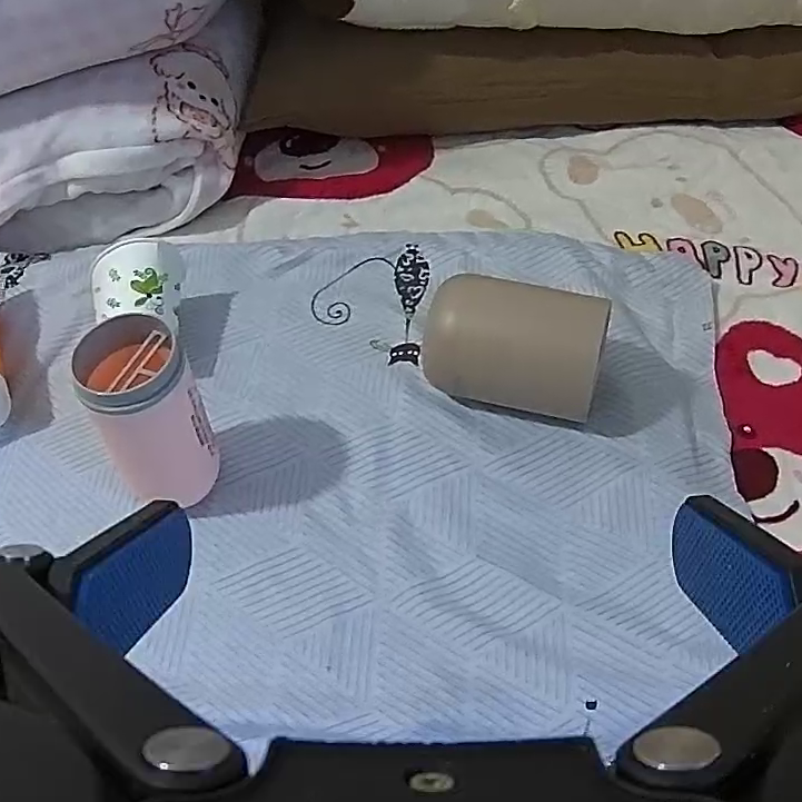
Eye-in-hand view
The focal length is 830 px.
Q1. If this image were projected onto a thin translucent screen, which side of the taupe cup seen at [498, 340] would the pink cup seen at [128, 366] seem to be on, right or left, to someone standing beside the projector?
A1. left

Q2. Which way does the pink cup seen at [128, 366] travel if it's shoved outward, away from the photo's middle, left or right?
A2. left

